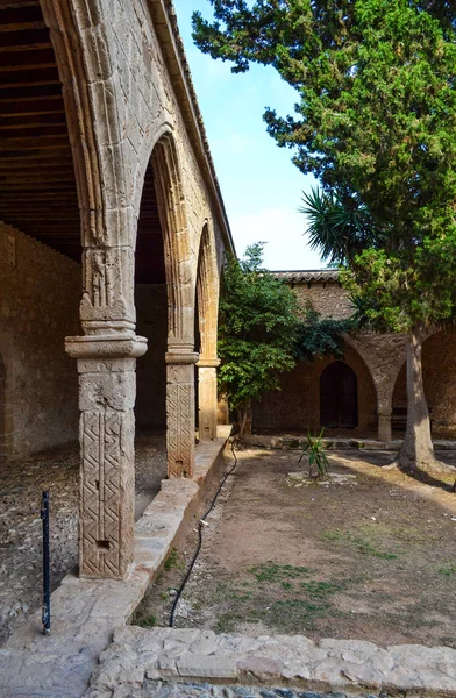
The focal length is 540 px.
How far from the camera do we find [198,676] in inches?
96.6

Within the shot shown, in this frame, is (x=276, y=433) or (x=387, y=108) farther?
(x=276, y=433)

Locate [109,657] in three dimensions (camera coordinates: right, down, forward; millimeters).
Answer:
(-558, 1459, 2547)

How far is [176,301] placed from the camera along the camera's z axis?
6.44 m

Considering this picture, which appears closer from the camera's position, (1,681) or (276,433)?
(1,681)

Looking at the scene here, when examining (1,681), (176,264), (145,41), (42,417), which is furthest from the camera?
(42,417)

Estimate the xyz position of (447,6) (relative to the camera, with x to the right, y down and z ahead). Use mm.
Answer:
(3807, -5948, 9359)

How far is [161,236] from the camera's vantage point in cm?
937

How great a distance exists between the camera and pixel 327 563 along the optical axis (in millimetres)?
5062

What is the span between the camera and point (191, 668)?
8.12ft

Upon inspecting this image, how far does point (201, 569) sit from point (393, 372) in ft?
30.6

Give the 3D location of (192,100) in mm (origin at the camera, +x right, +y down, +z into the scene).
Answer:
(-393, -2750, 5969)

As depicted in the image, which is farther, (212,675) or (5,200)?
(5,200)

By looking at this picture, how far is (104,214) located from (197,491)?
3.82 metres

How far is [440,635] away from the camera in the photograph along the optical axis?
362 centimetres

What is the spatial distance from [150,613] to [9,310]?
229 inches

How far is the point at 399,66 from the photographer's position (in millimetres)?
7652

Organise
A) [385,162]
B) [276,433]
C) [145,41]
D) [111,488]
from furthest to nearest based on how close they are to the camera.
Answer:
1. [276,433]
2. [385,162]
3. [145,41]
4. [111,488]

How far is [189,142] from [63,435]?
6.09 m

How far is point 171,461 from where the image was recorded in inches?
260

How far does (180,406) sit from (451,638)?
3.85 m

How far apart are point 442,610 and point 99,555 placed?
259 centimetres

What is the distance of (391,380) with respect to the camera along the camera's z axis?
13070 millimetres
